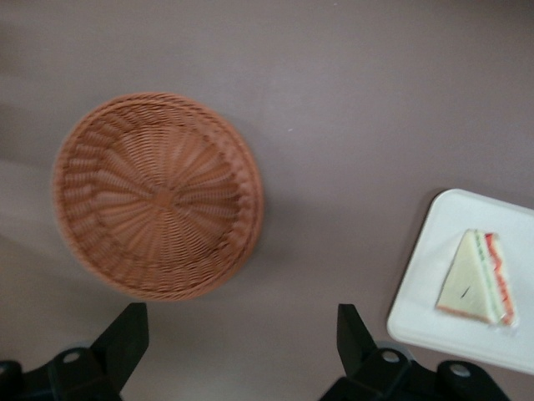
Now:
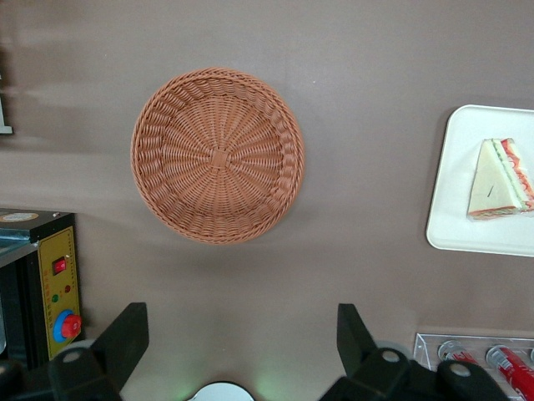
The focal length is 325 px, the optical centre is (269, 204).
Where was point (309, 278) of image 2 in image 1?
[249, 348]
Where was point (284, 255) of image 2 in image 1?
[224, 317]
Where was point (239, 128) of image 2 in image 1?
[194, 166]
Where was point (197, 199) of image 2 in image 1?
[131, 238]
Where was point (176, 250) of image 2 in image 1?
[98, 291]
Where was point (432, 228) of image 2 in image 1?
[395, 315]
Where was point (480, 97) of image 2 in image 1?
[470, 182]
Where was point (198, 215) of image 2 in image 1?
[127, 258]
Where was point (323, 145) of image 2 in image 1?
[288, 203]
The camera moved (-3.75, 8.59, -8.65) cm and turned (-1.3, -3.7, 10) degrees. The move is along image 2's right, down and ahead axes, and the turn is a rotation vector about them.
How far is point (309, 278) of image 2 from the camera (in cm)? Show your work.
Match in image 1: (249, 348)
Lens distortion: small
Corrected for the turn = (249, 348) rotated by (1.3, 3.7, -10) degrees = (294, 339)
Shift in y = 339 - 278 = 61 px
Pixels from centre = 339 - 204 = 135 px
Depth = (focal length × move down - pixels from centre × move ahead) / shift = (325 × 8.59 - 135 × (-8.65)) / 61 = (2791.75 - (-1167.75)) / 61 = 3959.5 / 61 = 64.9 cm
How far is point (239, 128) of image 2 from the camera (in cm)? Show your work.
Match in image 1: (194, 166)
Lens distortion: small
Corrected for the turn = (194, 166) rotated by (1.3, 3.7, -10) degrees = (210, 171)
Shift in y = 171 - 128 = 43 px
Pixels from centre = 171 - 204 = -33 px
Depth = (focal length × move down - pixels from centre × move ahead) / shift = (325 × 8.59 - (-33) × (-8.65)) / 43 = (2791.75 - 285.45) / 43 = 2506.3 / 43 = 58.3 cm
